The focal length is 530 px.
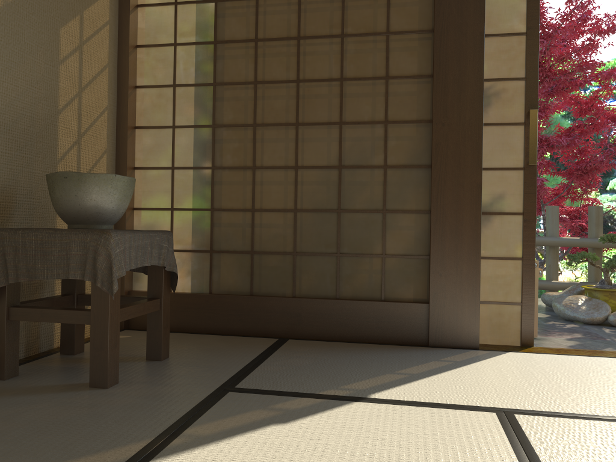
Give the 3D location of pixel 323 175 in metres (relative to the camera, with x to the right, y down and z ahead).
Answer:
(0.09, -0.32, 3.06)

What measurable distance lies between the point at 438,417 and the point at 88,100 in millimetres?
2413

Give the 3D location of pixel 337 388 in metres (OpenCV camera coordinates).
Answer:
(0.11, 0.60, 2.05)

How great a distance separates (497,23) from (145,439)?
2.75 meters

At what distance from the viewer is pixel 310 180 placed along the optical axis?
308cm

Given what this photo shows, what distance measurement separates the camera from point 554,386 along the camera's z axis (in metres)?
2.13

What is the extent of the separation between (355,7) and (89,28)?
1.48 meters

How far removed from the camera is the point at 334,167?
304 cm

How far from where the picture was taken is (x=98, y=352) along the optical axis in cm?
199

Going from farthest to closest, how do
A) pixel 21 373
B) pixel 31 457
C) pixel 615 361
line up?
pixel 615 361 → pixel 21 373 → pixel 31 457

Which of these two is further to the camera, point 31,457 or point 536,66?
point 536,66

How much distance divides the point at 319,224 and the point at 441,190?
2.32ft

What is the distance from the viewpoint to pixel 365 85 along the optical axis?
3.02 metres

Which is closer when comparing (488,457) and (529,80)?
(488,457)

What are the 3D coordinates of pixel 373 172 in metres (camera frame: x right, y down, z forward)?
(0.37, -0.33, 3.01)

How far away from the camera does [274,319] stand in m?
3.06

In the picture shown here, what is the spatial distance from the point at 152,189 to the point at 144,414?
5.92ft

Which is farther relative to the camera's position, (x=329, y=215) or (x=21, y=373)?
(x=329, y=215)

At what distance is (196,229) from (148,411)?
1.58 meters

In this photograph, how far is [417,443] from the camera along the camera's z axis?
152cm

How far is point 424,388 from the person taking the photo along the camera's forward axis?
2.06 meters

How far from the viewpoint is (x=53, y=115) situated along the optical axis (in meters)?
2.64

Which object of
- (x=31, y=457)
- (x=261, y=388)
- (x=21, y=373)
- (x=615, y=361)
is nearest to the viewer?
(x=31, y=457)
